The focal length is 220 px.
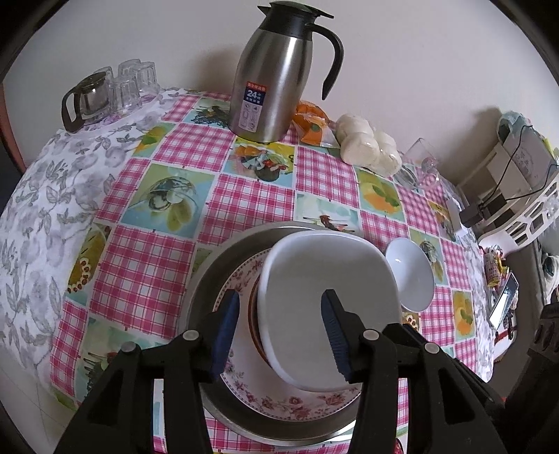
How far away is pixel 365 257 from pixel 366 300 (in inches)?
1.41

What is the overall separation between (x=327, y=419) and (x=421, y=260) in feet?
0.88

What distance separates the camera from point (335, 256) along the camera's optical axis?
0.16 m

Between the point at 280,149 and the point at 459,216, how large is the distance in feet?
1.70

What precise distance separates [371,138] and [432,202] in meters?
0.27

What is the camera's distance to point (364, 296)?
16.2 centimetres

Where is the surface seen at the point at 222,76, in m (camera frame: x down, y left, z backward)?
(-0.417, 0.143, -0.416)

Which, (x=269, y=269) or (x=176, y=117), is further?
(x=176, y=117)

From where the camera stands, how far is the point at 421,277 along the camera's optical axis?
28.4cm

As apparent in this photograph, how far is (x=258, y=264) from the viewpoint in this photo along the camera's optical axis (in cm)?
20.9

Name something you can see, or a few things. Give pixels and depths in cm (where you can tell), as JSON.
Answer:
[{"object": "rounded-square white bowl", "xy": [314, 300]}, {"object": "floral-rimmed white plate", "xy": [245, 388], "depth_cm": 15.6}, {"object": "pink-checked tablecloth", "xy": [147, 272], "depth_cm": 22.0}, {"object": "black handle", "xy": [336, 56]}, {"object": "round grey metal tray", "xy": [217, 265], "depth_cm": 19.2}]

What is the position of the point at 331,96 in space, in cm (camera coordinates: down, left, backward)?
(-37.0, -13.5, -45.4)

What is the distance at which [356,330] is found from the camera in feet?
0.26

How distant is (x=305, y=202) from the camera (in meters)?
0.33

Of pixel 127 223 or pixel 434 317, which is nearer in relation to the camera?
pixel 127 223

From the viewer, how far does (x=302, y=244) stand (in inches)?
5.80

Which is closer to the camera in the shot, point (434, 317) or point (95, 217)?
point (95, 217)

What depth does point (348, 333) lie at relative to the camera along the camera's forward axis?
0.260 ft
